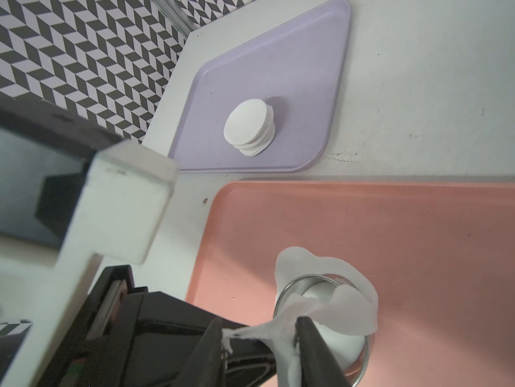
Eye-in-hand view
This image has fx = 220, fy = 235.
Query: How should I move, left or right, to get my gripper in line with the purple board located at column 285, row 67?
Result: Going by the photo, right.
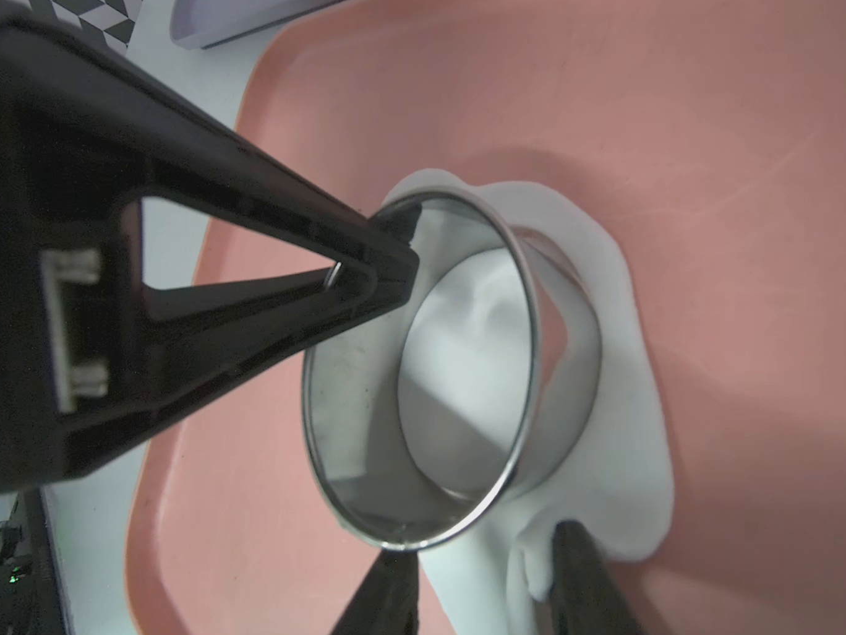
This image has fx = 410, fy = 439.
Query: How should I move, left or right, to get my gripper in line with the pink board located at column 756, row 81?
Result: Going by the photo, right.
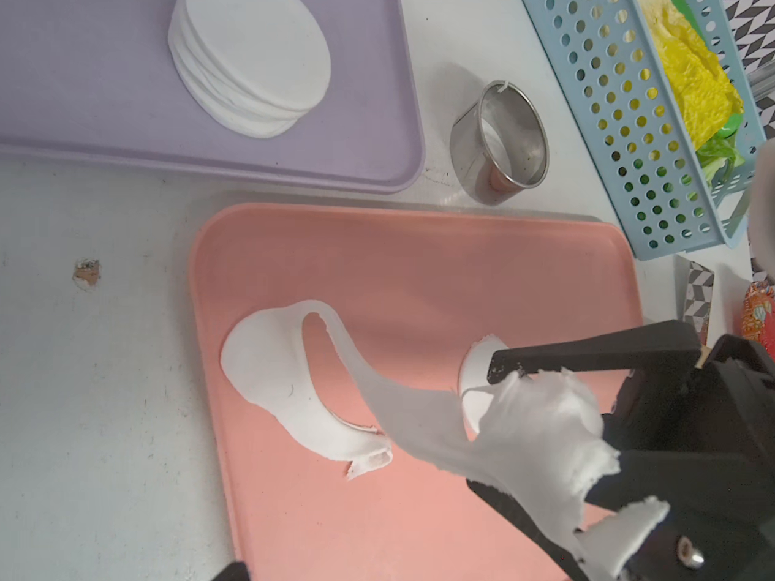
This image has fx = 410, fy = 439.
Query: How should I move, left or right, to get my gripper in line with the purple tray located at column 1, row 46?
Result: Going by the photo, left.
